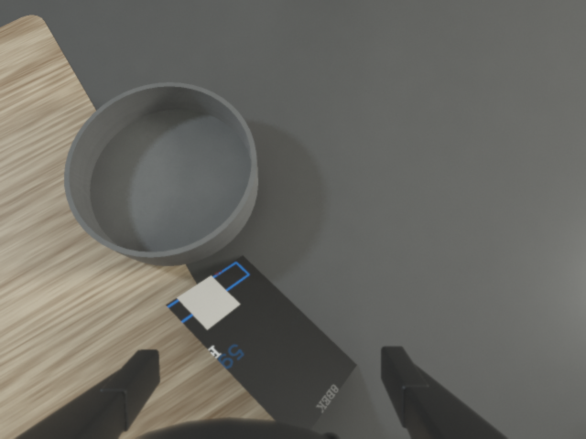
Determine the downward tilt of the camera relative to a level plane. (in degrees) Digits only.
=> 72
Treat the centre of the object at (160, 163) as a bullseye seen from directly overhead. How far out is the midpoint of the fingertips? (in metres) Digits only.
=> 0.122
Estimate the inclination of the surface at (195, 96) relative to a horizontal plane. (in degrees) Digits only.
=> 87
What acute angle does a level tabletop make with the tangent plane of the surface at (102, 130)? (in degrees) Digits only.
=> 87
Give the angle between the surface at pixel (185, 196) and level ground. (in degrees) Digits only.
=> 0
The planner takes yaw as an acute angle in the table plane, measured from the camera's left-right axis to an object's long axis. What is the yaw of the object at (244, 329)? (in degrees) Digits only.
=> 44
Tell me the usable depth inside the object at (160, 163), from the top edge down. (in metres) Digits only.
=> 0.022
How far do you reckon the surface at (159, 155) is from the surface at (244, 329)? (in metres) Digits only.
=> 0.120
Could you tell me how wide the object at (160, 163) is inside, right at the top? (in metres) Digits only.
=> 0.100
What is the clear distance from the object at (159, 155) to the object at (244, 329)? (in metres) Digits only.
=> 0.011
